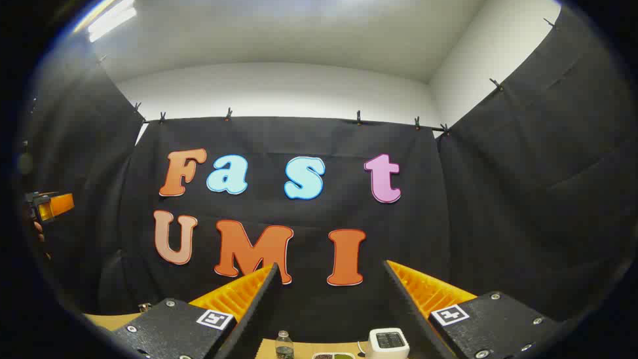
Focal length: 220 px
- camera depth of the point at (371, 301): 697 millimeters
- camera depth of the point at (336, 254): 747 millimeters
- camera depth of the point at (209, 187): 799 millimeters
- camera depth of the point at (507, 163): 584 millimeters
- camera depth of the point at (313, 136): 928 millimeters
